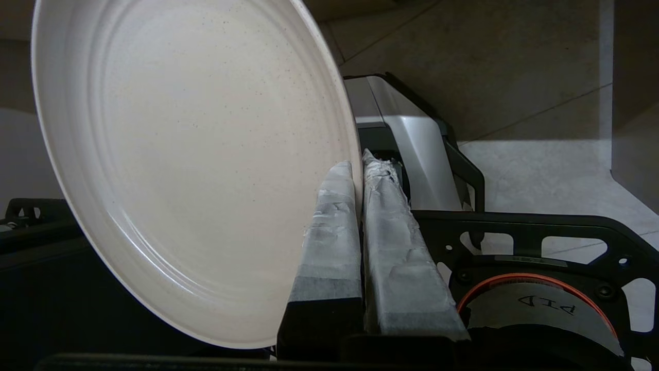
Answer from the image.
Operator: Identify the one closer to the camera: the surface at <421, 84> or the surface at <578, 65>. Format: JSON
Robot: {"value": "surface at <578, 65>"}
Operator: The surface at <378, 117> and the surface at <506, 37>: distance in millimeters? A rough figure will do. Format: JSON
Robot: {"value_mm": 361}
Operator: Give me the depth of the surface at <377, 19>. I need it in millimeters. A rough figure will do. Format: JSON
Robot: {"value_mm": 849}
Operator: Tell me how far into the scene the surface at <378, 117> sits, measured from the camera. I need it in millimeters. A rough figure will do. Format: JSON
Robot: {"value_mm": 687}
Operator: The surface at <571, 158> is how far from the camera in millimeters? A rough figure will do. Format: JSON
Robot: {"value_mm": 755}
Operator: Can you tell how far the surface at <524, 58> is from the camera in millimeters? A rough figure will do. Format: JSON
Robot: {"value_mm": 738}
